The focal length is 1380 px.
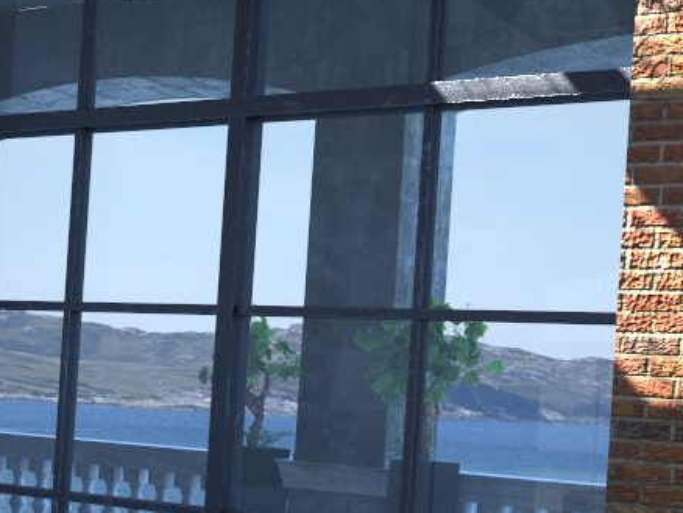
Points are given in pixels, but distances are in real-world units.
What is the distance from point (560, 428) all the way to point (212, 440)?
1.47 m

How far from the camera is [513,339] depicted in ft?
16.5

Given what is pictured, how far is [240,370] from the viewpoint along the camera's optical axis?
18.4 ft

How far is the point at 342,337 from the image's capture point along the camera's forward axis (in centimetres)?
538

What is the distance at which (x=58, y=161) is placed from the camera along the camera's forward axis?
6242 mm

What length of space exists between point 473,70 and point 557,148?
1.53 feet

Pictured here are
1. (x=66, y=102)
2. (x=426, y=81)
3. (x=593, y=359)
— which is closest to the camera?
(x=593, y=359)

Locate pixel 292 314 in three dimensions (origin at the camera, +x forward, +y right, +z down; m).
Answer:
(5.46, -0.19, 0.23)

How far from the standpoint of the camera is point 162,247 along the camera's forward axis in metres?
5.89

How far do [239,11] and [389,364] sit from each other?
1.60 metres

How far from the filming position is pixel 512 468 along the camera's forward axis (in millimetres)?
4954

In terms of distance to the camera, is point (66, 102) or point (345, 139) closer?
point (345, 139)

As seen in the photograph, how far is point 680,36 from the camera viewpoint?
4344 mm

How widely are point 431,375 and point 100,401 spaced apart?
161cm

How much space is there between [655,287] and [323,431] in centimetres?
162

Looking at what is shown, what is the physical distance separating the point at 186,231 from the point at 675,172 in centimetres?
228

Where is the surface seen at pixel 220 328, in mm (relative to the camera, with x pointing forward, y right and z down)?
(5604, -491, 293)

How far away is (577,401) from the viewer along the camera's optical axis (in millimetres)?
4863

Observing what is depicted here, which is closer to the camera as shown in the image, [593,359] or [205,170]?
[593,359]

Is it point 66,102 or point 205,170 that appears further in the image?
point 66,102

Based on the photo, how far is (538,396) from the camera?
494 centimetres

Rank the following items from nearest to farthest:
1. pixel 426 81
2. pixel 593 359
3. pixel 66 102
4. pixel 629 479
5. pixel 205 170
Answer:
pixel 629 479 → pixel 593 359 → pixel 426 81 → pixel 205 170 → pixel 66 102

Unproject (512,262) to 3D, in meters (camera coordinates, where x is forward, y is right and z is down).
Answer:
(5.06, 0.62, 0.03)
